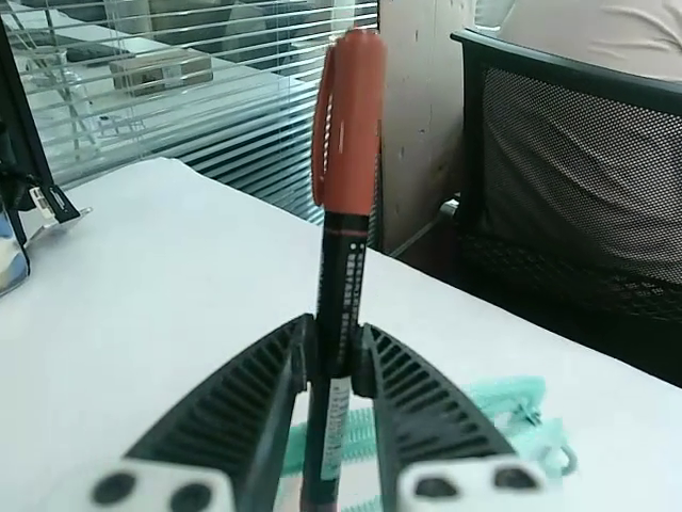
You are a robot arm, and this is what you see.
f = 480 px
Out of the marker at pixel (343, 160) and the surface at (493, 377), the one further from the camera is the surface at (493, 377).
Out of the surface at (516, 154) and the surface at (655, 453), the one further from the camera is the surface at (516, 154).
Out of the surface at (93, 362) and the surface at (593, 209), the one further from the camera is the surface at (593, 209).
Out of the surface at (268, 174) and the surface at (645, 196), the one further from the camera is the surface at (268, 174).
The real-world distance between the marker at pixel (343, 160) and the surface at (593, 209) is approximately 685 mm.
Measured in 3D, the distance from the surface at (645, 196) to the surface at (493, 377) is 393 mm.
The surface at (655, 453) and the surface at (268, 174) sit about 780 mm from each other.
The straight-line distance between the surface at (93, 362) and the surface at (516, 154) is 641 mm.
